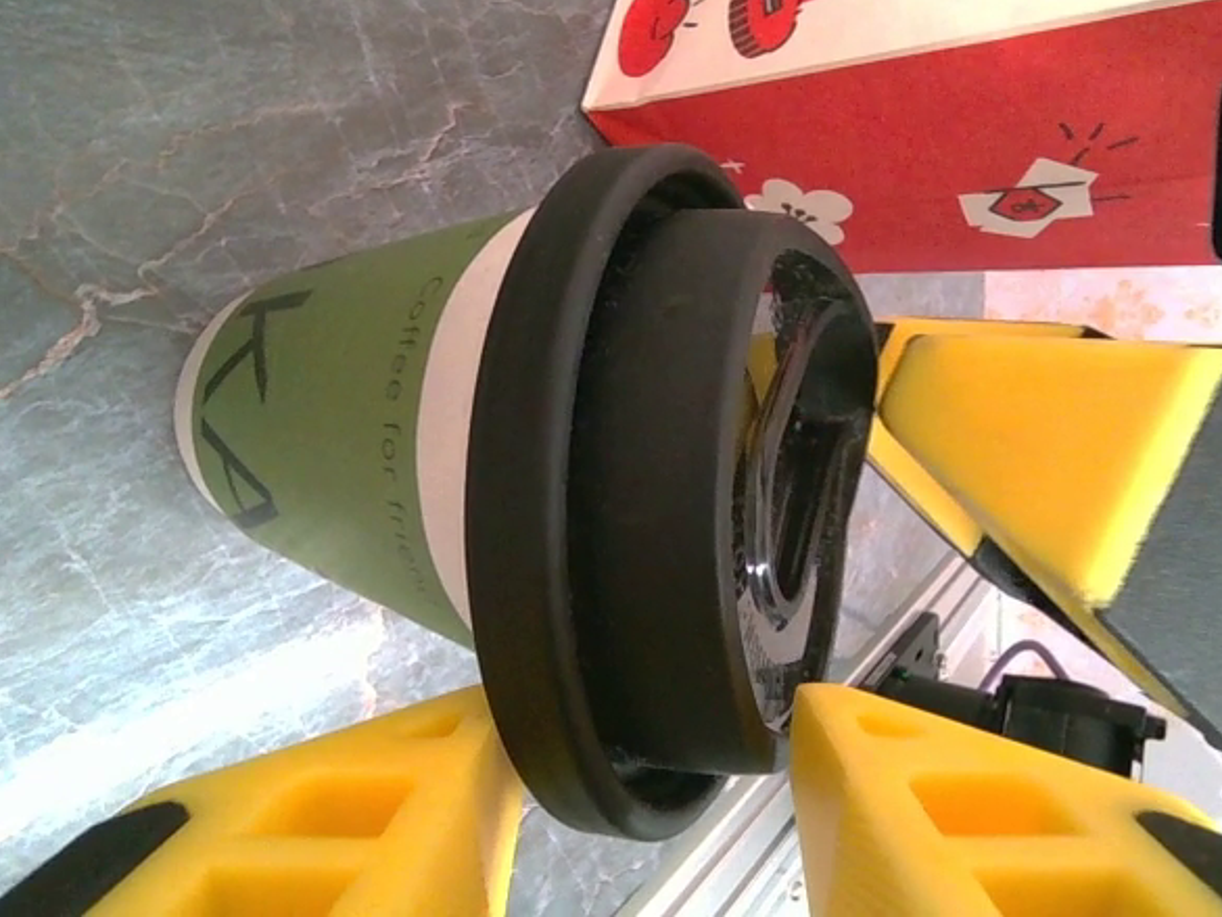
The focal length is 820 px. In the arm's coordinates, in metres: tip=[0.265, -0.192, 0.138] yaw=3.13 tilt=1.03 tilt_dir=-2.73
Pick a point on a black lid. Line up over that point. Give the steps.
Black lid: at (596, 502)
Going straight down, the gripper lands at: (656, 721)
Offset right in the image ≈ -0.014 m
Offset up in the image ≈ 0.028 m
Image right, in the arm's axes = (cos(yaw), sin(yaw)) = (cos(3.13), sin(3.13)) = (-1.000, 0.012)
Image up, in the arm's axes = (-sin(yaw), cos(yaw)) = (-0.012, -1.000)
Move = offset right · image right + offset up · image up = -0.014 · (-1.000, 0.012) + 0.028 · (-0.012, -1.000) = (0.014, -0.028) m
Target = tip + move = (0.265, -0.192) + (0.014, -0.028) = (0.279, -0.220) m
Length of the move = √(0.014² + (-0.028)²) = 0.031 m
Lined up before moving (within 0.02 m)? 0.031 ≥ 0.02, so no
